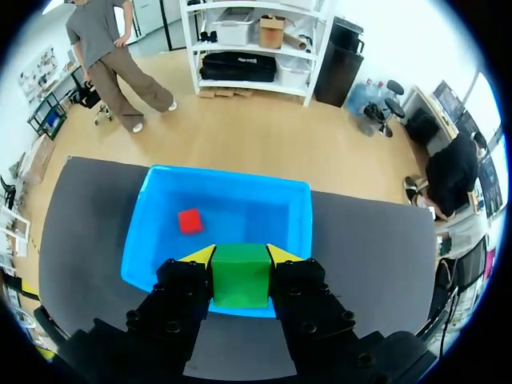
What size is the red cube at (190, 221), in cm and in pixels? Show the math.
True size: about 3.5 cm
Edges: (188, 209), (192, 234)
Apparent size = sqrt((192 - 188)^2 + (234 - 209)^2) = 25 px
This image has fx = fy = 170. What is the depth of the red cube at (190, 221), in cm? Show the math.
Depth = focal length * true size / apparent size = 170 * 3.5 / 25 = 23.8 cm
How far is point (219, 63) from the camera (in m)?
1.232
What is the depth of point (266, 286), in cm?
8.5
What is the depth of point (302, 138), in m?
1.265
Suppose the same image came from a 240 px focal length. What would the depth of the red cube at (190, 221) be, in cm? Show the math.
Depth = focal length * true size / apparent size = 240 * 3.5 / 25 = 33.6 cm
